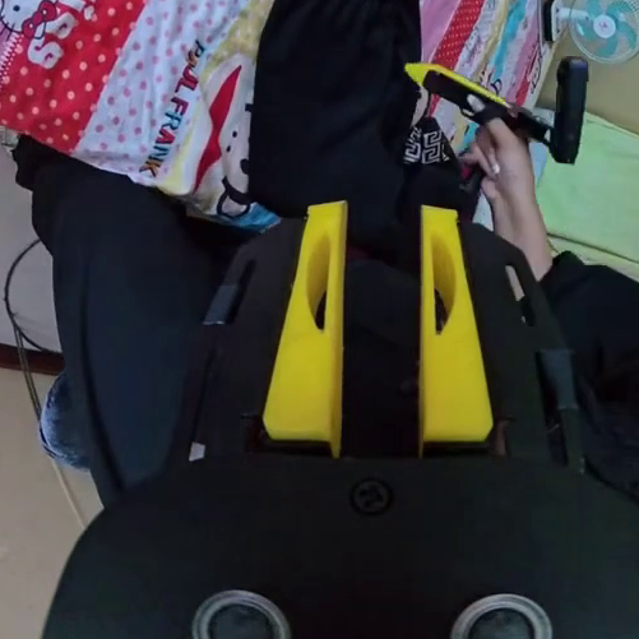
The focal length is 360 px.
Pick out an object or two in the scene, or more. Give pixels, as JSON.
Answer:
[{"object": "pants", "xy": [333, 89]}, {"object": "green cloth", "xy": [626, 191]}, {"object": "fan", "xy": [598, 24]}]

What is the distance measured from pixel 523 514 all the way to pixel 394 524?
0.02 metres

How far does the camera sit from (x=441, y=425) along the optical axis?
0.221ft

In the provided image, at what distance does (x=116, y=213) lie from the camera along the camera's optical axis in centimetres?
25.9

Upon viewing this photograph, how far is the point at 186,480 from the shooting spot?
0.06m

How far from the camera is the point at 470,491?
0.175ft

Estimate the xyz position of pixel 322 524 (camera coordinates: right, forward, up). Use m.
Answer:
(-0.001, 0.054, -0.033)

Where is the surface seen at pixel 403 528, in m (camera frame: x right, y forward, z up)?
(0.011, 0.052, -0.033)

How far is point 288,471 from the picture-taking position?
6.0cm

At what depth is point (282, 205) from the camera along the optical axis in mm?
357

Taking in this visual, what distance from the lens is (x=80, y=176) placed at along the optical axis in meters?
0.24

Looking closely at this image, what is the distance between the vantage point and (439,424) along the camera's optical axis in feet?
0.22
